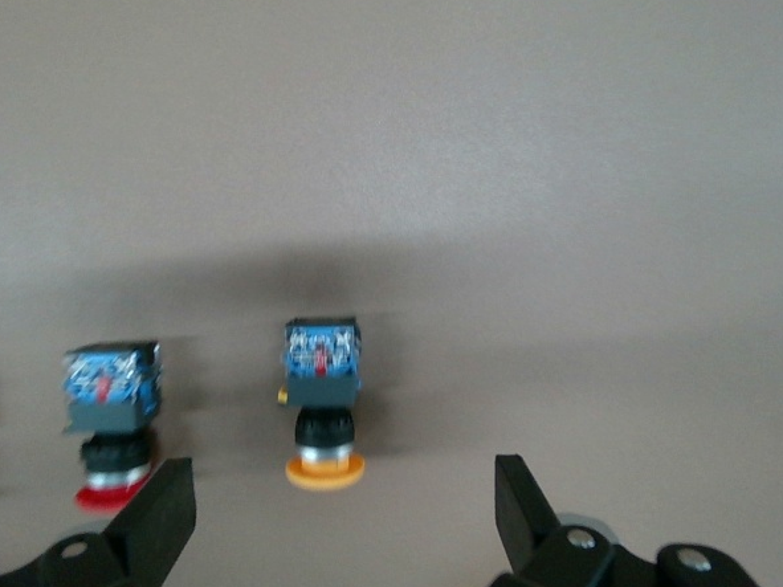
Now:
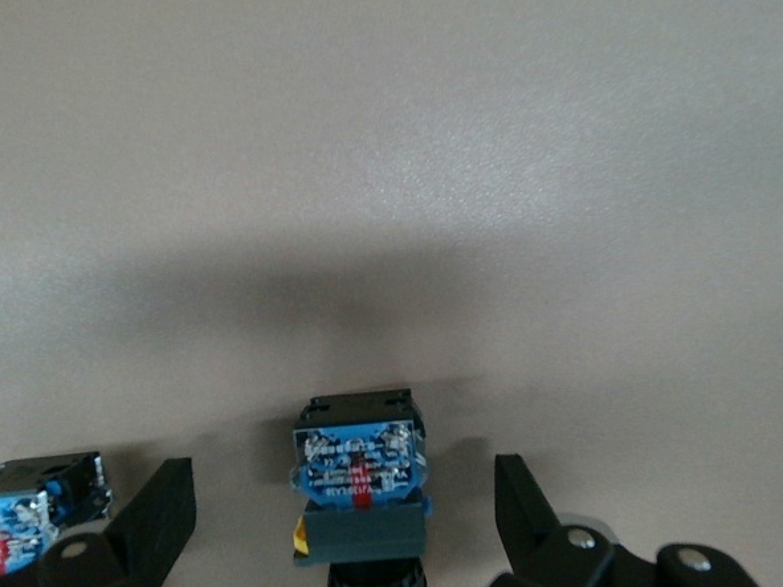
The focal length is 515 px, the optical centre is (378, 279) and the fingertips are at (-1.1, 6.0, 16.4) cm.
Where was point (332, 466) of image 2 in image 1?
[305, 350]
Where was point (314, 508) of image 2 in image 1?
[293, 375]
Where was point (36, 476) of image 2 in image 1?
[126, 345]
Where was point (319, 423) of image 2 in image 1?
[299, 324]
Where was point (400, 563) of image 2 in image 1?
[339, 411]
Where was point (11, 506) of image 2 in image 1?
[113, 359]
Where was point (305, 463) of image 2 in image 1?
[290, 348]
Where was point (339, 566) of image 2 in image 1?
[305, 408]
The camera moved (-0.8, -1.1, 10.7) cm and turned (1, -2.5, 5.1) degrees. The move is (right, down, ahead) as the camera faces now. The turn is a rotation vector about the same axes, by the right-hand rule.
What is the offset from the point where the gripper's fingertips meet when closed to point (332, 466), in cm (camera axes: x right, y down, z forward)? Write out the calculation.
In image 1: (305, 350)
Lens distortion: small
Corrected for the turn = (305, 350) rotated by (-1, 2.5, -5.1) degrees = (335, 364)
Shift in y = 364 - 466 = -102 px
Pixels from centre = 364 - 279 = 85 px
Depth = (focal length * move down - pixels from centre * move ahead) / shift = (515 * (-1.1) - 85 * 10.7) / (-102) = (-566.5 - 909.5) / (-102) = -1476 / (-102) = 14.5 cm
Right of the camera = (x - centre x) * depth / focal length = (332 - 378) * 14.5 / 515 = -1.3 cm
Down from the camera = (y - centre y) * depth / focal length = (466 - 279) * 14.5 / 515 = 5.3 cm
Offset = (right, down, depth) - fingertips = (-1.3, 5.3, 14.5) - (-1.1, 6.0, 16.4) = (-0.2, -0.7, -1.9) cm
Between the fingers? yes
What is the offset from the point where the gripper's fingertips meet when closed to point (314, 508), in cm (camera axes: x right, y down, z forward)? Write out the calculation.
In image 1: (293, 375)
Lens distortion: small
Corrected for the turn = (293, 375) rotated by (-1, 2.5, -5.1) degrees = (325, 390)
Shift in y = 390 - 508 = -118 px
Pixels from centre = 390 - 279 = 111 px
Depth = (focal length * move down - pixels from centre * move ahead) / shift = (515 * (-1.1) - 111 * 10.7) / (-118) = (-566.5 - 1187.7) / (-118) = -1754.2 / (-118) = 14.9 cm
Right of the camera = (x - centre x) * depth / focal length = (314 - 378) * 14.9 / 515 = -1.9 cm
Down from the camera = (y - centre y) * depth / focal length = (508 - 279) * 14.9 / 515 = 6.6 cm
Offset = (right, down, depth) - fingertips = (-1.9, 6.6, 14.9) - (-1.1, 6.0, 16.4) = (-0.8, 0.6, -1.5) cm
Between the fingers? yes
